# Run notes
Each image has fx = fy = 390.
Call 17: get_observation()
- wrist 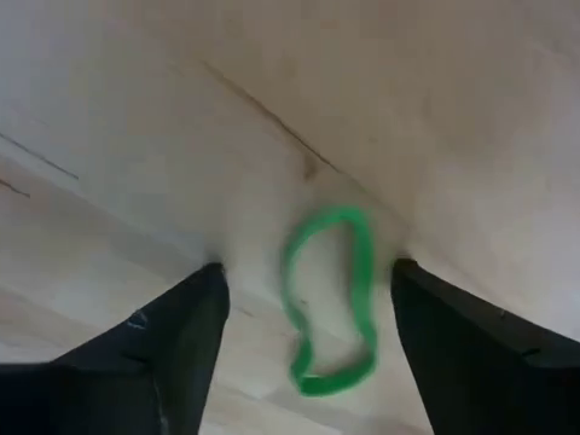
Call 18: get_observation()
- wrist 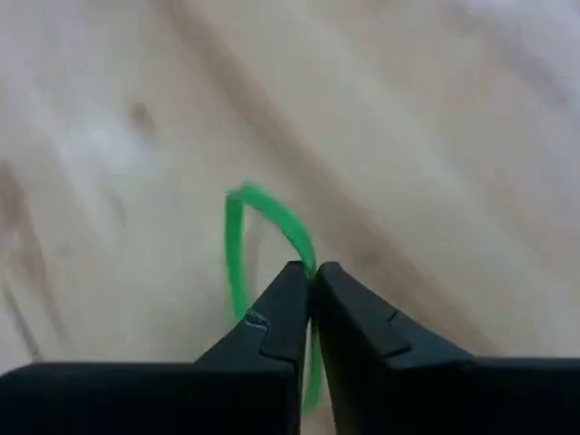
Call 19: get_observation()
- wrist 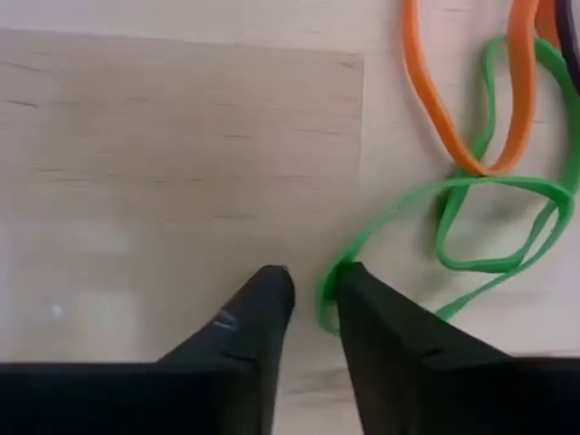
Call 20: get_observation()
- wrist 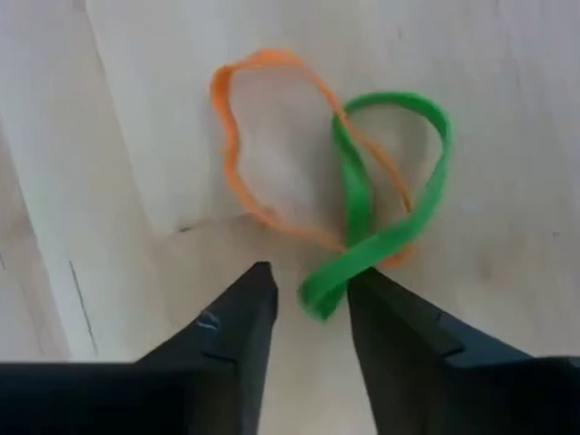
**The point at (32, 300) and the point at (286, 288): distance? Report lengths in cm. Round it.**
10 cm

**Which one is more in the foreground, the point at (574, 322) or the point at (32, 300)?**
the point at (574, 322)

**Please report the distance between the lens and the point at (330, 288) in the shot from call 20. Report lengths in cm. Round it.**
11 cm

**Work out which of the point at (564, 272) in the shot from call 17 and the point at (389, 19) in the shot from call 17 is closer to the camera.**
the point at (389, 19) in the shot from call 17

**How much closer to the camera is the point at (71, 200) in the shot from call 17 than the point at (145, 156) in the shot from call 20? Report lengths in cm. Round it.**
3 cm

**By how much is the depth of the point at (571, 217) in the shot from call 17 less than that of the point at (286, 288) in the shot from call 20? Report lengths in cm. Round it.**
2 cm

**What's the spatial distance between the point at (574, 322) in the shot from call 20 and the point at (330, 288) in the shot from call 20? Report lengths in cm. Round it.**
7 cm

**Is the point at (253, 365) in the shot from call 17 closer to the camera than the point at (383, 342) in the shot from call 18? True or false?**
false

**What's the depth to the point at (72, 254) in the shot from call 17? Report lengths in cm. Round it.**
10 cm

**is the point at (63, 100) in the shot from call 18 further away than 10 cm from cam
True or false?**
true

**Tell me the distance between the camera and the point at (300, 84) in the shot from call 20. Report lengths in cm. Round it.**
11 cm

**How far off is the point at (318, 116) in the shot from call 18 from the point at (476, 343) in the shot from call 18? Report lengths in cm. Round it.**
10 cm

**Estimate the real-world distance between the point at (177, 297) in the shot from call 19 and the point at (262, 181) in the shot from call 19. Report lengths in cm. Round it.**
3 cm

